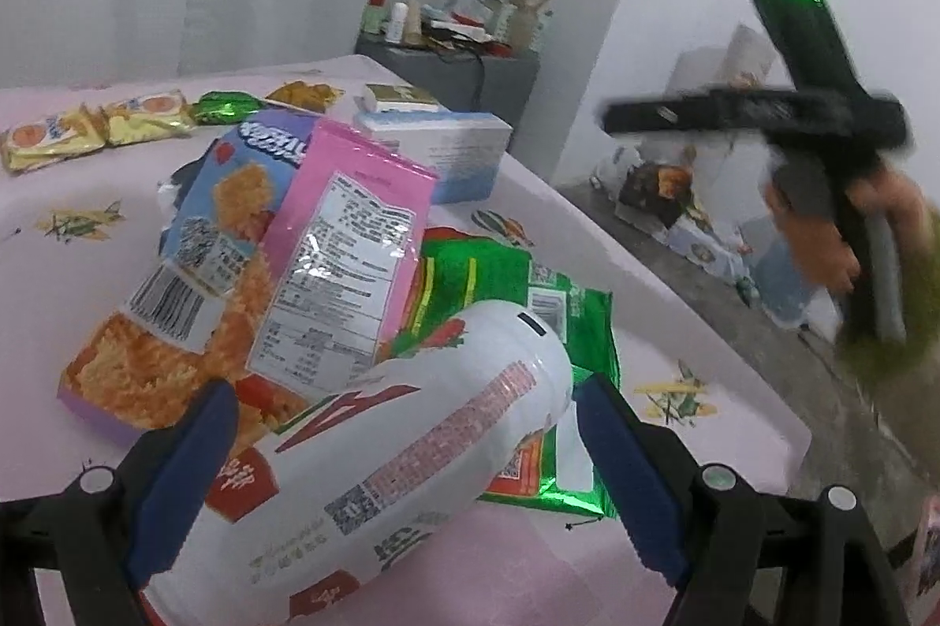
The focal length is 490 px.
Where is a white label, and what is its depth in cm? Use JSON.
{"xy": [317, 335], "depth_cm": 21.9}
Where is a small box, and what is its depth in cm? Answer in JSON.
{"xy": [461, 146], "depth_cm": 35.8}
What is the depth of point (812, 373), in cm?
110.7
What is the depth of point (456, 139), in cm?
35.3
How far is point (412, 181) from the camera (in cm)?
28.0
